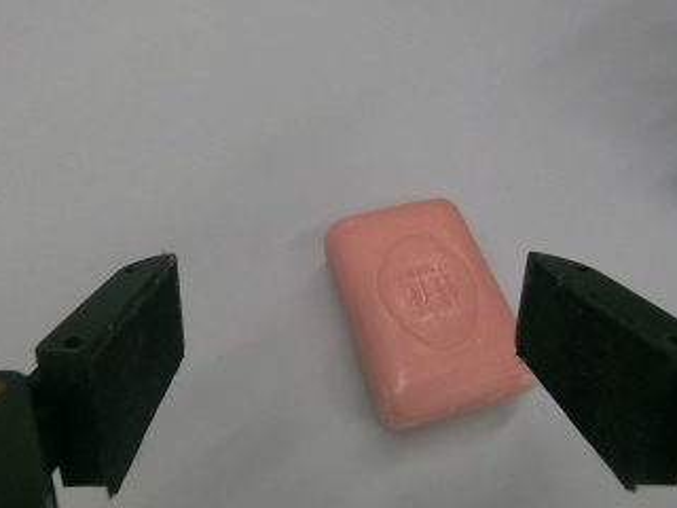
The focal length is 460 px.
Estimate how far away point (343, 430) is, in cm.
16.0
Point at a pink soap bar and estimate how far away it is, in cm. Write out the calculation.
Position in the image: (428, 312)
Edge pixels: (395, 208), (461, 412)
Size in pixels = sqrt((461 - 395)^2 + (412 - 208)^2) = 214 px
True size: about 7.4 cm
Distance = focal length * true size / size in pixels = 460 * 7.4 / 214 = 15.9 cm
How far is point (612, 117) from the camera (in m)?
0.230
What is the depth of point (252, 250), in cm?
19.7
